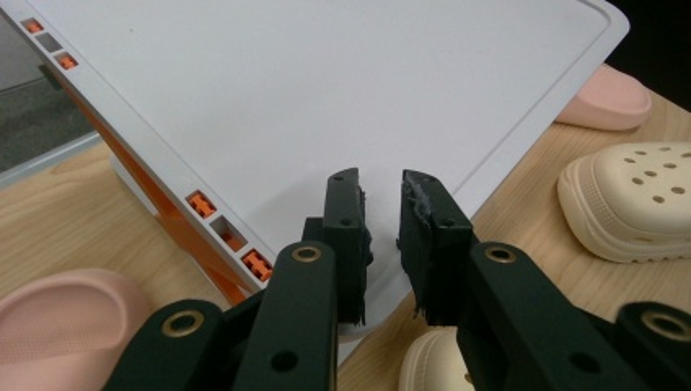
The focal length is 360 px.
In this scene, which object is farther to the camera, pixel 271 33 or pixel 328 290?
pixel 271 33

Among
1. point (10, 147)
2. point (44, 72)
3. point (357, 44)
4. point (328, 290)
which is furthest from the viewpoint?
point (44, 72)

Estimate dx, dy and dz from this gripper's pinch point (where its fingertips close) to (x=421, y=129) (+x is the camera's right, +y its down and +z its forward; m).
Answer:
(0.017, -0.026, 0.015)

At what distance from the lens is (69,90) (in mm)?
134

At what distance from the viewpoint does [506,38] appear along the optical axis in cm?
17.3

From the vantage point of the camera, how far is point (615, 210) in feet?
0.908

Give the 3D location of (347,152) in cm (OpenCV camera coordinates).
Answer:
(0.1, -1.4, 11.5)

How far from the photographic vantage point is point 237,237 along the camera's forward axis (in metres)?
0.092

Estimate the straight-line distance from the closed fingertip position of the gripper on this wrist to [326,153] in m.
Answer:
0.022

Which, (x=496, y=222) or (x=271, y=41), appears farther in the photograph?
(x=496, y=222)

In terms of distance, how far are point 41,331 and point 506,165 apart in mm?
275

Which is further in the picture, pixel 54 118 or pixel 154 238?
pixel 54 118

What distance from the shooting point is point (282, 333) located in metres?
0.054

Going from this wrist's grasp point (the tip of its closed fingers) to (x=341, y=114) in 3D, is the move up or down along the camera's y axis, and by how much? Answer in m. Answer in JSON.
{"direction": "up", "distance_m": 0.031}

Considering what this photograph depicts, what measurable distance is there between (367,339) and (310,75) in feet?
0.634

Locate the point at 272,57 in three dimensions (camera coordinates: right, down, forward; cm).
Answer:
(-2.8, -5.4, 13.8)

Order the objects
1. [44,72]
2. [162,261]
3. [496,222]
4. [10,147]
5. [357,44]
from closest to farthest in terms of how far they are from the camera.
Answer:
[357,44] < [162,261] < [496,222] < [10,147] < [44,72]

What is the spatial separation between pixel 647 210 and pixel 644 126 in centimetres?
21.3

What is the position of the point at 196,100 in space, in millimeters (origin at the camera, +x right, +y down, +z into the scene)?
(-49, -32, 116)

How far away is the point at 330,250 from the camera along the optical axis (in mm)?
72

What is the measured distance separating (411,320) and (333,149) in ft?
0.636

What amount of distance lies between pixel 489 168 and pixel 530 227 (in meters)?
0.243

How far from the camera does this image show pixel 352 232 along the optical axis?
2.95 inches

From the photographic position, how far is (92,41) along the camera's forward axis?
0.452 ft

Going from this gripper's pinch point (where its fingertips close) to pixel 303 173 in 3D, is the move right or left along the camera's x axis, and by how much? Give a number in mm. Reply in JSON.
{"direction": "left", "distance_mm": 22}

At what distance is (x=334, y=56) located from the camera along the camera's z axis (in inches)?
5.72

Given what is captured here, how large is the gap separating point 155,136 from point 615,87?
1.568 ft
